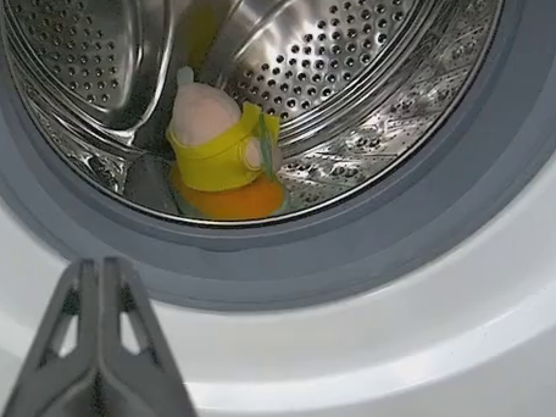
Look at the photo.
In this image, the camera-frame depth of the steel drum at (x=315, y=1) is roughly 68 cm.
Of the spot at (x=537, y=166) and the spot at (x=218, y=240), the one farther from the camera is the spot at (x=218, y=240).
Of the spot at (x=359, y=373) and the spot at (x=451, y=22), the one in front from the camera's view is the spot at (x=359, y=373).
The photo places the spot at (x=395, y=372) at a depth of 44 cm.
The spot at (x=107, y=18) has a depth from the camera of 66 cm.
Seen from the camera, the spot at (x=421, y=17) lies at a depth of 69 cm.
